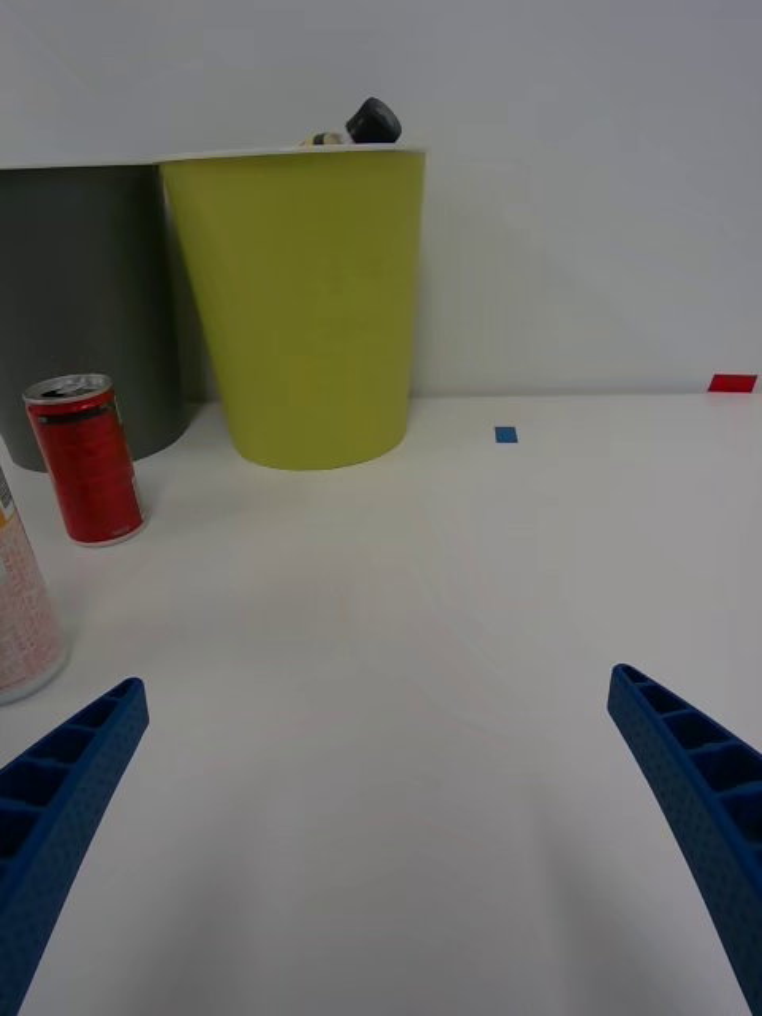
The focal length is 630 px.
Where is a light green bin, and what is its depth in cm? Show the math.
Position in the image: (305, 294)
Opposite edges: (292, 149), (321, 467)
Apparent span = sqrt((321 - 292)^2 + (467 - 149)^2) = 319 px
Actual span ≈ 22.7 cm
Distance from the camera = focal length * actual span / apparent span = 630 * 22.7 / 319 = 44.8 cm
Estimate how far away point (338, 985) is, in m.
0.192
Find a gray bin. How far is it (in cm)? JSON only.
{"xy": [78, 270], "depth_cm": 44.4}
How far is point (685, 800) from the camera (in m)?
0.108
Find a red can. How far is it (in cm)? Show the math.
Position in the image: (80, 435)
Opposite edges: (64, 377), (107, 545)
Apparent span = sqrt((107 - 64)^2 + (545 - 377)^2) = 173 px
Actual span ≈ 11.3 cm
Distance from the camera = focal length * actual span / apparent span = 630 * 11.3 / 173 = 41.2 cm
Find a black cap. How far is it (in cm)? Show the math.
Position in the image: (373, 121)
Opposite edges: (358, 143), (391, 109)
Apparent span = sqrt((391 - 358)^2 + (143 - 109)^2) = 47 px
Actual span ≈ 3.1 cm
Distance from the camera = focal length * actual span / apparent span = 630 * 3.1 / 47 = 41.6 cm
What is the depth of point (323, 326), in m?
0.450
